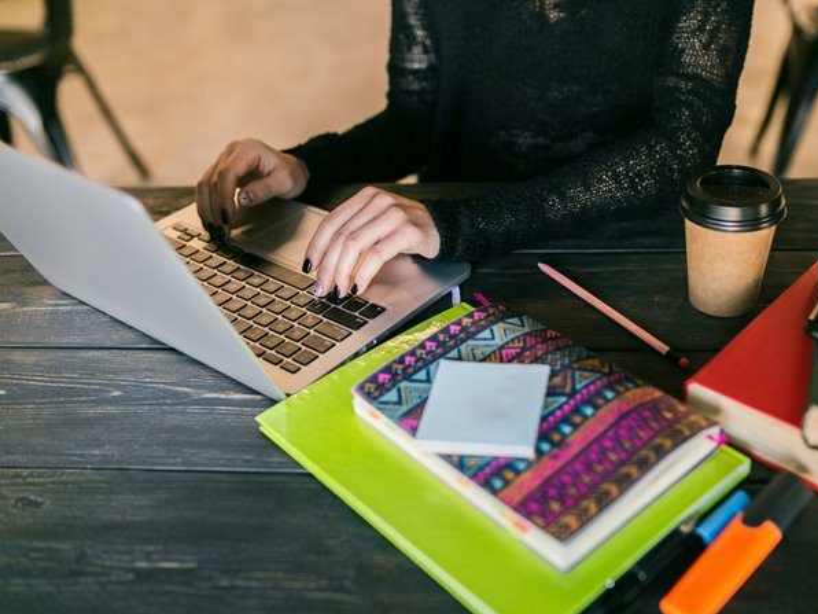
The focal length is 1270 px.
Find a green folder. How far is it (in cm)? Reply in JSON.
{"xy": [459, 522], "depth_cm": 72.1}
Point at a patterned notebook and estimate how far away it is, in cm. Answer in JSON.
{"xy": [574, 437], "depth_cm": 73.3}
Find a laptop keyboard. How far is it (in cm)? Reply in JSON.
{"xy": [272, 301], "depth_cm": 92.9}
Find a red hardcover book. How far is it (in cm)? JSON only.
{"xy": [778, 397], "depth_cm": 75.8}
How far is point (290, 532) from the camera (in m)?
0.750
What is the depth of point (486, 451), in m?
0.729
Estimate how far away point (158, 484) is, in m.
0.791
